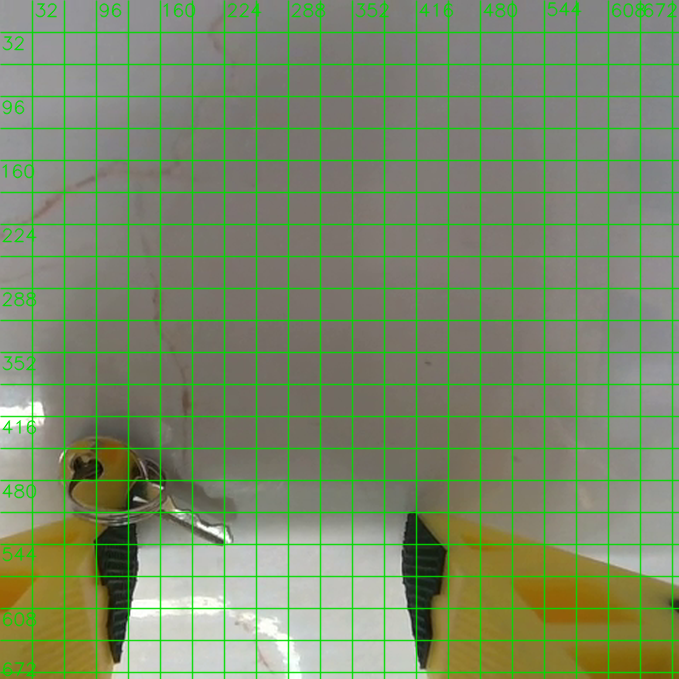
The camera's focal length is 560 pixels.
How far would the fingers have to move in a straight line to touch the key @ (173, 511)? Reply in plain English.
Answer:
Approximately 0.017 m.
